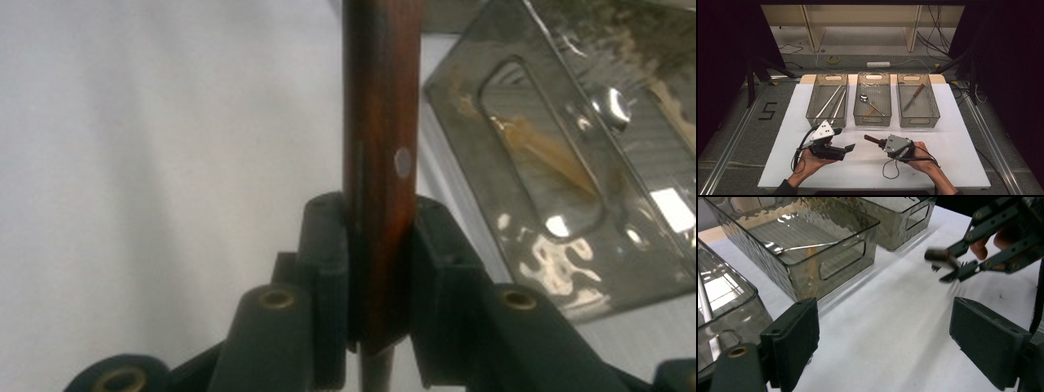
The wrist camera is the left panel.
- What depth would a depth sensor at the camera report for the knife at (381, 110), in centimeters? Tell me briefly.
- About 7.0 cm.
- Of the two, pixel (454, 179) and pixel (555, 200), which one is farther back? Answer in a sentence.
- Pixel (454, 179) is deeper.
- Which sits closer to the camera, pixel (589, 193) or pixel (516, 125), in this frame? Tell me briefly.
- Pixel (589, 193), I think.
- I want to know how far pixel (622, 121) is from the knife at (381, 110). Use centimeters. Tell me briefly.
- approx 29.6 cm
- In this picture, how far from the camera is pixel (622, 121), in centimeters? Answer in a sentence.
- Pixel (622, 121) sits about 30.3 cm away.
